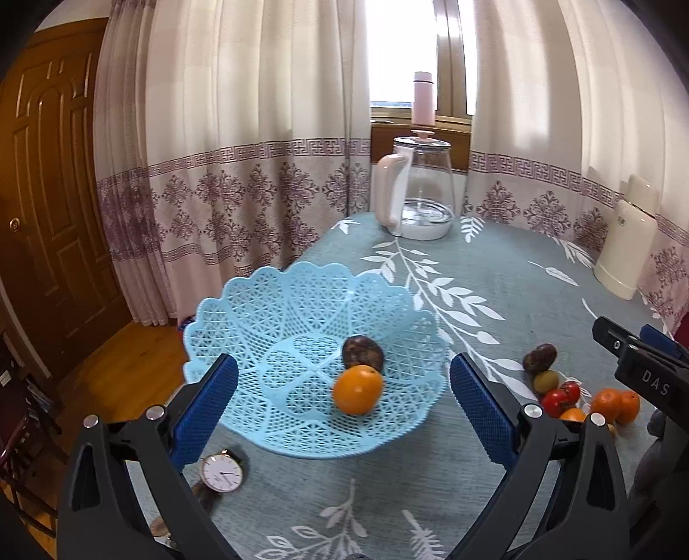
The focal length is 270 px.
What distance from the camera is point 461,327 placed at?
0.291 meters

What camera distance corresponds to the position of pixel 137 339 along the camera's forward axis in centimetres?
121.9

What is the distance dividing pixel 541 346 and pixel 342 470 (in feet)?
0.726

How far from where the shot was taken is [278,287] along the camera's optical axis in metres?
0.288

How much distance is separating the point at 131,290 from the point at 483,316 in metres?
1.623

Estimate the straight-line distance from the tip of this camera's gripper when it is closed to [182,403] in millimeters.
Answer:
80

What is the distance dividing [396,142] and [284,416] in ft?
1.546

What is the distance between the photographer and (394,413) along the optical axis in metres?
0.182

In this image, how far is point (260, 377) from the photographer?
0.734 feet

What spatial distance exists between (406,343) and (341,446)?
12.3 cm

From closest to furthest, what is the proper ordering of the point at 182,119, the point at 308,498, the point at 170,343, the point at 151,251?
the point at 308,498 → the point at 182,119 → the point at 151,251 → the point at 170,343

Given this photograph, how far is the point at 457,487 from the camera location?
0.139 metres

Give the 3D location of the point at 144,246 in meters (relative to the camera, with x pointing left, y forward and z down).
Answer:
(1.029, 1.089, -0.186)

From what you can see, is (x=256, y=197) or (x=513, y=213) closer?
(x=513, y=213)

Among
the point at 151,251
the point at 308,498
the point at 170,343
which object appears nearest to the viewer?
the point at 308,498

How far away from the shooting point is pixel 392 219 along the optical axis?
0.480 metres

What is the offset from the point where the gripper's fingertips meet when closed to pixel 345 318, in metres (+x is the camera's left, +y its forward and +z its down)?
(-0.004, 0.160, 0.006)

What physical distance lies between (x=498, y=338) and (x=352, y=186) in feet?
1.872

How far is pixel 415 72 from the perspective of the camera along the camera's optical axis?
523mm

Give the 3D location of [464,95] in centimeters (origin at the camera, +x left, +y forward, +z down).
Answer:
(-37.5, 59.9, -57.3)

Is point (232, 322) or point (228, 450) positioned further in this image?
point (232, 322)

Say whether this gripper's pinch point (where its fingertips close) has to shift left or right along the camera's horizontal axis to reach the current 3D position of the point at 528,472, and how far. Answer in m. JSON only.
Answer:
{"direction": "right", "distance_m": 0.045}

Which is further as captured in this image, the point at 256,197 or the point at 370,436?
the point at 256,197

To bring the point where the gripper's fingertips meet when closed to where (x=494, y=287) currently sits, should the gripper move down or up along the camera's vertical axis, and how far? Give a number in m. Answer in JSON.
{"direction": "up", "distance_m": 0.026}

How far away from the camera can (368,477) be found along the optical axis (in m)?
0.155

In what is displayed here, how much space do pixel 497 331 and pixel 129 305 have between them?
1744 mm

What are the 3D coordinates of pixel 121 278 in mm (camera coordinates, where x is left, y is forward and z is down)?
(1245, 1116, -22)
